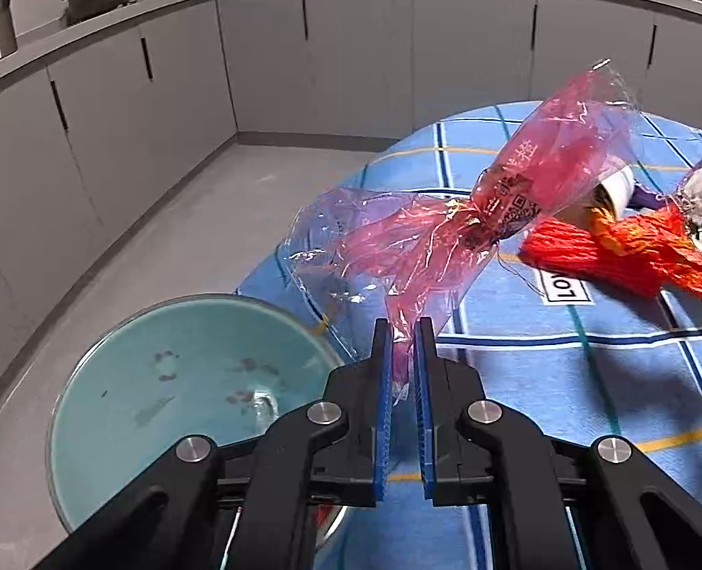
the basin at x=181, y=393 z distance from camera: 34.6 cm
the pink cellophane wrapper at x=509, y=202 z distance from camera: 12.5 cm
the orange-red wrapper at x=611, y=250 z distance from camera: 23.9 cm
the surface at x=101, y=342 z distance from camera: 27.9 cm
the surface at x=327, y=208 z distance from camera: 14.2 cm
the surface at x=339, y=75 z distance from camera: 144.8 cm
